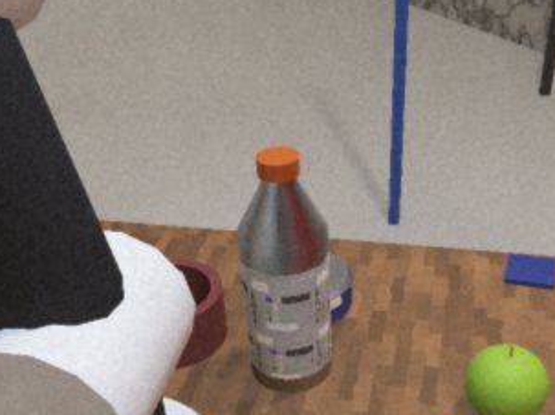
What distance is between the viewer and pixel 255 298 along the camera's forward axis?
1.719 feet

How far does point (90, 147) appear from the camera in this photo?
2786mm

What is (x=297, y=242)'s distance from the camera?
495mm

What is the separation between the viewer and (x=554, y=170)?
2405 millimetres

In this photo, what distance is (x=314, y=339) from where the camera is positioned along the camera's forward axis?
53.9 cm

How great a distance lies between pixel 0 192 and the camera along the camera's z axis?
332 mm

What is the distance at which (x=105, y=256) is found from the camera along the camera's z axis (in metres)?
0.383
